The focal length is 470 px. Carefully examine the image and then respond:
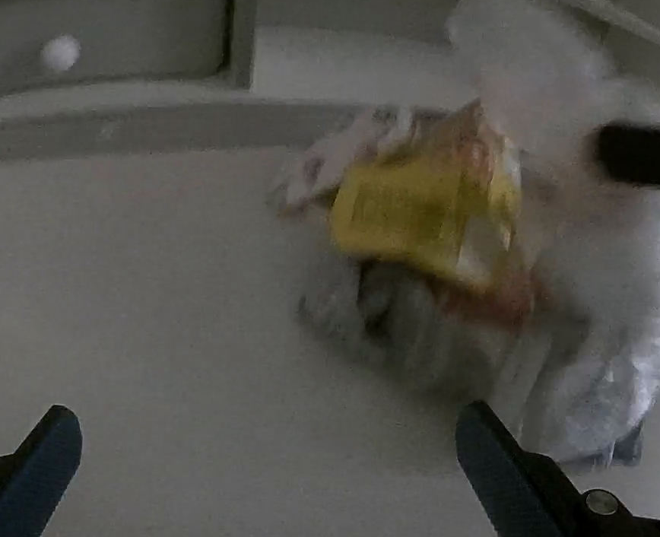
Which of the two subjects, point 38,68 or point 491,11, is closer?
point 491,11

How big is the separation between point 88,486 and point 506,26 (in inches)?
7.98

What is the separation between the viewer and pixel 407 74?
0.359 meters

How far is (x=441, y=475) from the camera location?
150mm

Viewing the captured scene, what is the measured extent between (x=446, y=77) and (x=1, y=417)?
1.285 ft

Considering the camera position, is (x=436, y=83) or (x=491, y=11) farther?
(x=436, y=83)

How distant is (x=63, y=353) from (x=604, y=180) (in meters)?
0.192

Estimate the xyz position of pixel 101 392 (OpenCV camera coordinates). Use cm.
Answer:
(-7.8, 4.3, 14.3)

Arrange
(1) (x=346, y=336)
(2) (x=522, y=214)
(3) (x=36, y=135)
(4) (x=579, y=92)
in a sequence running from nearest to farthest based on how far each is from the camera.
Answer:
(4) (x=579, y=92) → (2) (x=522, y=214) → (1) (x=346, y=336) → (3) (x=36, y=135)

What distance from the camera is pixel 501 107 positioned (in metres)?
0.143

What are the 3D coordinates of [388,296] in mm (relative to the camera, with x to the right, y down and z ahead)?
(20, 9, 160)

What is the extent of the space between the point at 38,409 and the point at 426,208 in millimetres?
150

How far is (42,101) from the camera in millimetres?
246

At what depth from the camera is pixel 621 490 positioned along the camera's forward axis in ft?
0.510

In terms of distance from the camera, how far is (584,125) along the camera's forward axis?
0.125 metres

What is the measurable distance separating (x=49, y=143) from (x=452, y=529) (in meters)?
0.272

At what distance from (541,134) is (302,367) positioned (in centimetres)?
11.6

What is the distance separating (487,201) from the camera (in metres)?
0.149

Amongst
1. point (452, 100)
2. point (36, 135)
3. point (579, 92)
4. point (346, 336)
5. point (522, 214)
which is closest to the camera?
point (579, 92)

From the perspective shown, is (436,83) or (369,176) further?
(436,83)

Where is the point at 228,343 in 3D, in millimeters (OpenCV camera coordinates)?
(-37, 28, 168)

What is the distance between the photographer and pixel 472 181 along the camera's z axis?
0.150 m

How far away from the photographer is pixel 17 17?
20.9cm
